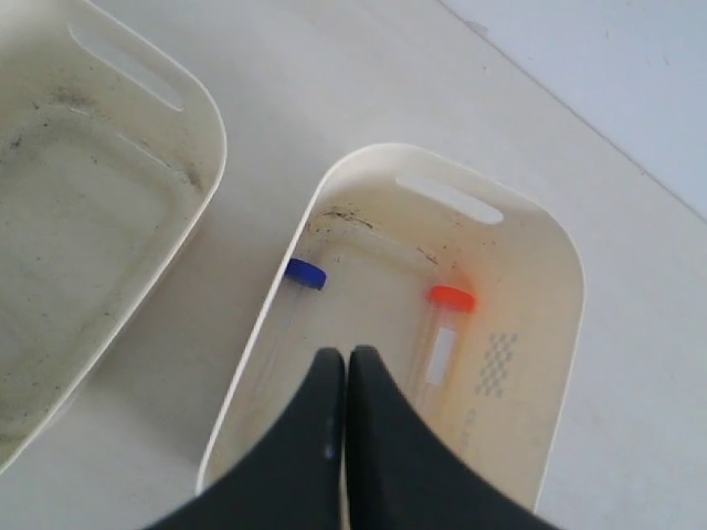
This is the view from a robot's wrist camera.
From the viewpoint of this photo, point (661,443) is 0.490 m away.
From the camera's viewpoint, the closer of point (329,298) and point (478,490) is point (478,490).
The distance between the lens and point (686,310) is 0.523 m.
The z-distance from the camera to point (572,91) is 0.507 m.
